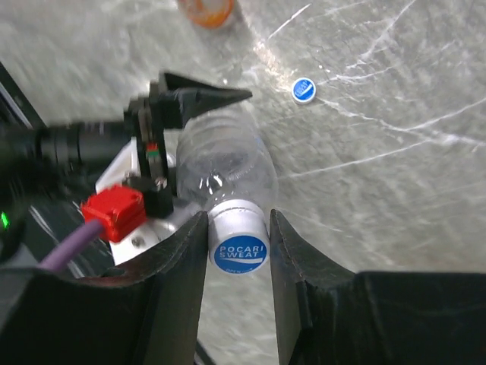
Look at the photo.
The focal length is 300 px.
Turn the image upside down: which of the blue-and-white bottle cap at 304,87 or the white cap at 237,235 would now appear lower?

The blue-and-white bottle cap.

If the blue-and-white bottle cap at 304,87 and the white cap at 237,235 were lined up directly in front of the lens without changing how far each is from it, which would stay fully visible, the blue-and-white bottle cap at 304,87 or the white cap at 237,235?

The white cap.

